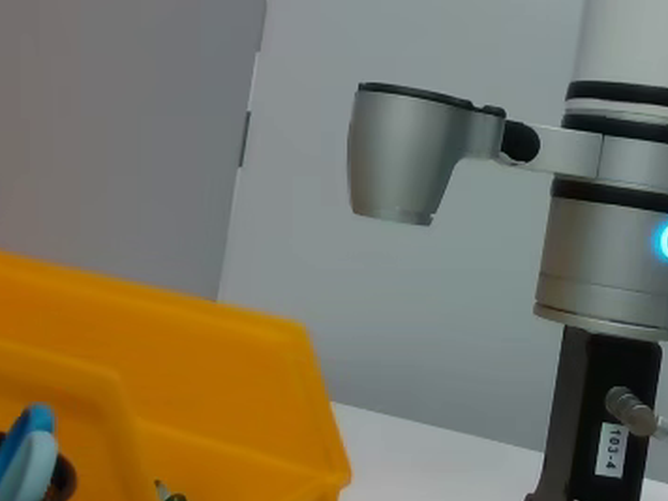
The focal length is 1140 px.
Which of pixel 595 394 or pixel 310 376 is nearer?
pixel 595 394

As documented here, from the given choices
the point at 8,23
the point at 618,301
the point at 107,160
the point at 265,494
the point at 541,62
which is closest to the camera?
the point at 618,301

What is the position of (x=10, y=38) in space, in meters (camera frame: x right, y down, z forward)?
(-0.170, -0.112, 0.620)

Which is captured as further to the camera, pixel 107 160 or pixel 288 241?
pixel 288 241

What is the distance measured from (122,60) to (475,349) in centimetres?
35.9

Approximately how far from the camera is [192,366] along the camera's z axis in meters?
0.53

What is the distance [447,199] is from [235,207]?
0.550ft

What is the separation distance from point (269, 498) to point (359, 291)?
0.41 m

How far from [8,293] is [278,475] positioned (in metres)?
0.16

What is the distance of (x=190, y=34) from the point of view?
2.623 feet

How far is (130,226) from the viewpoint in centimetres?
77.8

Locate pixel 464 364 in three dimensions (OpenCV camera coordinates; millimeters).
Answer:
(103, 91, 905)

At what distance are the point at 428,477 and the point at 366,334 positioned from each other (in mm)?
213

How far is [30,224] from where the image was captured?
26.58 inches

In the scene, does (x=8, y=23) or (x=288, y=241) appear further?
(x=288, y=241)

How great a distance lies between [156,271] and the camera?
0.82 m

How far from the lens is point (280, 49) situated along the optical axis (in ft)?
2.93

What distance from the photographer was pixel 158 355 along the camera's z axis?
1.752 ft

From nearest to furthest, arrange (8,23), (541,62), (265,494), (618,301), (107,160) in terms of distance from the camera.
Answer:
(618,301) < (265,494) < (8,23) < (107,160) < (541,62)

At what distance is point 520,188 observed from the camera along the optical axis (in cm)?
88.3

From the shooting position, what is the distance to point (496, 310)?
0.90 m

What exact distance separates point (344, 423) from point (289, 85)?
270 mm

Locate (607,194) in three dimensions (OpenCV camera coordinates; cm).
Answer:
(10.1, -2.1, 41.7)
